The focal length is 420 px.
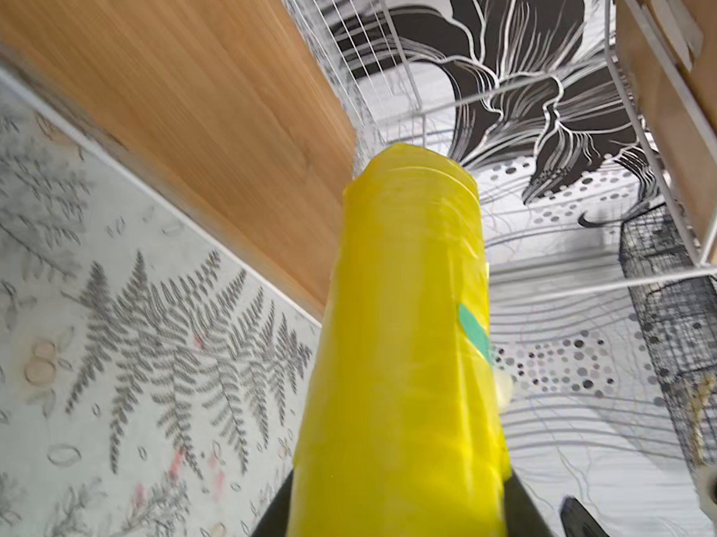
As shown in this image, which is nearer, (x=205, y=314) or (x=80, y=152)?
(x=80, y=152)

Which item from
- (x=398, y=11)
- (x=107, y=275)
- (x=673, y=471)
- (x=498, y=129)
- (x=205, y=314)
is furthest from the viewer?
(x=673, y=471)

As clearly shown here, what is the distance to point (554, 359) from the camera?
731mm

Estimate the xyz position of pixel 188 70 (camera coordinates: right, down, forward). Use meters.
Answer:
(-0.080, -0.088, 0.201)

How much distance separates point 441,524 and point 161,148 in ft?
0.569

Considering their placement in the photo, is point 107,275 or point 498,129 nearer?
point 107,275

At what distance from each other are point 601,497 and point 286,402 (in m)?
0.605

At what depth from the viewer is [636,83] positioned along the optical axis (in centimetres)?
26.6

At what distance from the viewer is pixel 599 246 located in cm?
73.9

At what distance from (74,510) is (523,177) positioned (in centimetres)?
61.5

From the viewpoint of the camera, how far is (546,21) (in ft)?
1.394

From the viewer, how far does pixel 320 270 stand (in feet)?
0.971

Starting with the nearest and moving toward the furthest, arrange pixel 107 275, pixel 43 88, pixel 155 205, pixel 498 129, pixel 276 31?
pixel 43 88, pixel 107 275, pixel 155 205, pixel 276 31, pixel 498 129

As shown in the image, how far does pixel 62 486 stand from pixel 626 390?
75.8cm

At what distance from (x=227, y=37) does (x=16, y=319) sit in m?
0.168

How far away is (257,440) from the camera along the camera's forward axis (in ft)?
0.765

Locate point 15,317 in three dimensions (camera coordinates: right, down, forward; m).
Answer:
(-0.104, 0.013, 0.139)

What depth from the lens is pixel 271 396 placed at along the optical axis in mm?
248

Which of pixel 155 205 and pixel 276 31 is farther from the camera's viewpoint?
pixel 276 31

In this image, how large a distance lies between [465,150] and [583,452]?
48.8 centimetres

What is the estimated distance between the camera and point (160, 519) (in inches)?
6.91

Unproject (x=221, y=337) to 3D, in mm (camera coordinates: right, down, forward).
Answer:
(-67, 32, 218)

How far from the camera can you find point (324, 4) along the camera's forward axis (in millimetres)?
417
